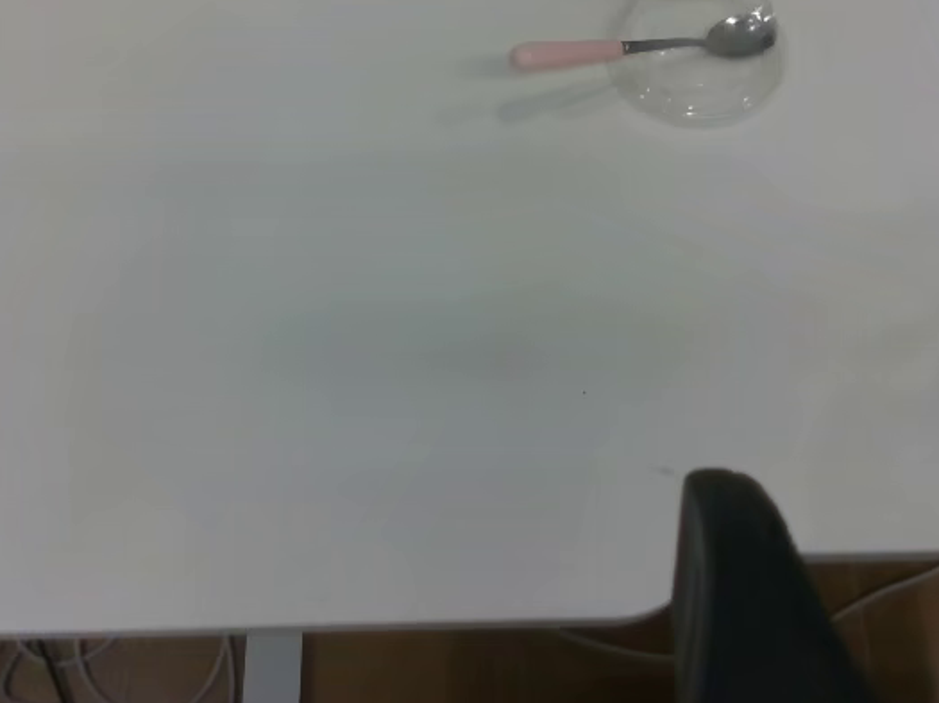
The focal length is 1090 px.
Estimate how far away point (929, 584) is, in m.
1.231
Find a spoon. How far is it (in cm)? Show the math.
Pixel: (744, 34)
Endpoints: (515, 67), (777, 30)
Size in pixels = √((777 − 515)² + (67 − 30)²) = 265 px
Real size ≈ 13.5 cm
Depth = focal length × real size ÷ size in pixels = 1090 × 13.5 ÷ 265 = 55.5 cm
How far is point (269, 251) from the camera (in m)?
0.518
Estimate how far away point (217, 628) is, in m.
0.448
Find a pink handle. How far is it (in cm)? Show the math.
Pixel: (575, 52)
Endpoints: (510, 59), (622, 48)
Size in pixels = √((622 − 510)² + (59 − 48)²) = 113 px
Real size ≈ 5.8 cm
Depth = focal length × real size ÷ size in pixels = 1090 × 5.8 ÷ 113 = 55.9 cm
